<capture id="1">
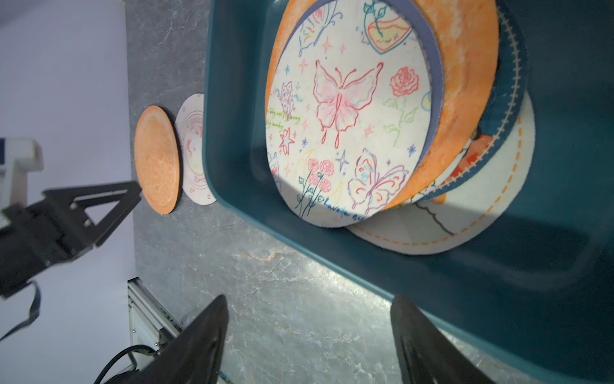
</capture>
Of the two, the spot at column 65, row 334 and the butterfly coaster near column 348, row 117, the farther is the spot at column 65, row 334.
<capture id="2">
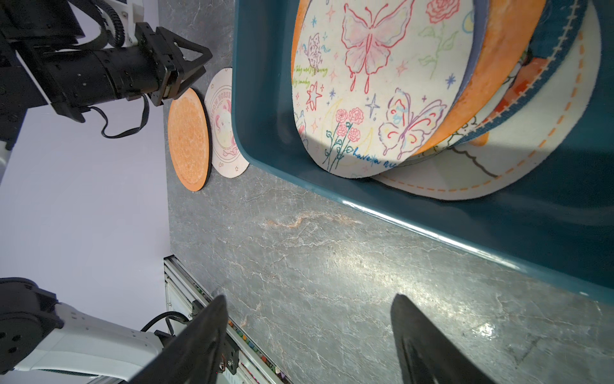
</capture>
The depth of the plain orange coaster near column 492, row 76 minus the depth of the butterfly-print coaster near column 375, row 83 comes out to -4.2 cm.
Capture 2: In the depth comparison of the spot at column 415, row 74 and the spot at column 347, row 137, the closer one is the spot at column 415, row 74.
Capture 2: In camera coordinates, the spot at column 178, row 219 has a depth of 59.0 cm.
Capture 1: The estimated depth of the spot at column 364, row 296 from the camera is 23.3 cm.
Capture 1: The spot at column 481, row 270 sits 16.8 cm from the camera.
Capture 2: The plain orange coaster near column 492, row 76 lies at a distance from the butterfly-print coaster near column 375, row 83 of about 7.9 cm.
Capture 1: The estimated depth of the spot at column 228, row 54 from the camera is 23.5 cm.
